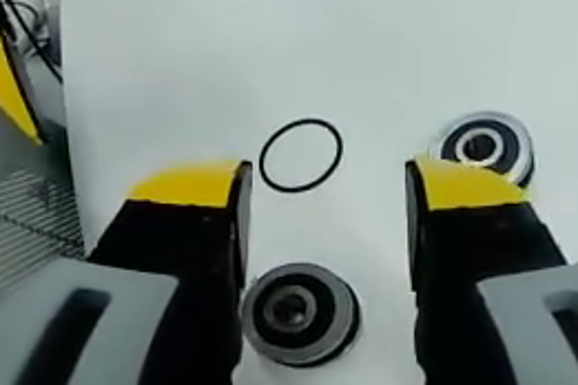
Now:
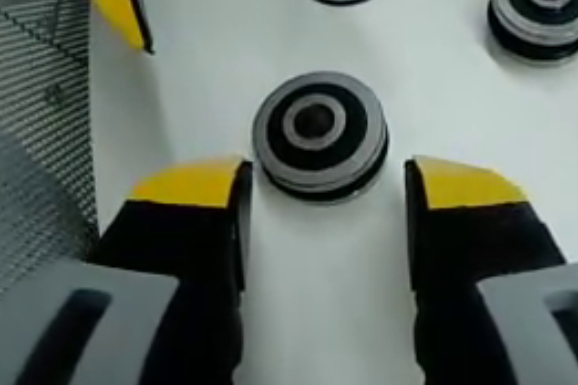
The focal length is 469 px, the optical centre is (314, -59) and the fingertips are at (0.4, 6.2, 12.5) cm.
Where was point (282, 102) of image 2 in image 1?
[261, 295]
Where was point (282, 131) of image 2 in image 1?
[264, 319]
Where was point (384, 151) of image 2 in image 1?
[356, 323]
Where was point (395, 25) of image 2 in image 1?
[350, 200]
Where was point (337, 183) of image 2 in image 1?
[315, 355]
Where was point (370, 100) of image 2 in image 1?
[337, 284]
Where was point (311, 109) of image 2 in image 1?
[286, 300]
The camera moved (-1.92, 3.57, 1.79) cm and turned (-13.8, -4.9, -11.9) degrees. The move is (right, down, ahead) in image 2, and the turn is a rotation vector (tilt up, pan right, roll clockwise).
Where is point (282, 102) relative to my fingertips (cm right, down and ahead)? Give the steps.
Match in image 1: (261, 295)
Lens distortion: too large to triangulate
Depth ≈ 14.2 cm
Right of the camera ≈ -1.0 cm
Down from the camera ≈ 5.1 cm
Offset = (right, down, depth) - fingertips = (-1.0, 5.1, 14.2) - (0.4, 6.2, 12.5) = (-1.4, -1.1, 1.7) cm
Would the fingertips close on that exact spot? no
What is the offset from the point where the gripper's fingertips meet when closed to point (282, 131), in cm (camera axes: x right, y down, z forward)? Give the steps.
Match in image 1: (264, 319)
Lens distortion: too large to triangulate
Depth ≈ 13.3 cm
Right of the camera ≈ -1.0 cm
Down from the camera ≈ 5.7 cm
Offset = (right, down, depth) - fingertips = (-1.0, 5.7, 13.3) - (0.4, 6.2, 12.5) = (-1.4, -0.5, 0.8) cm
Would the fingertips close on that exact spot? maybe
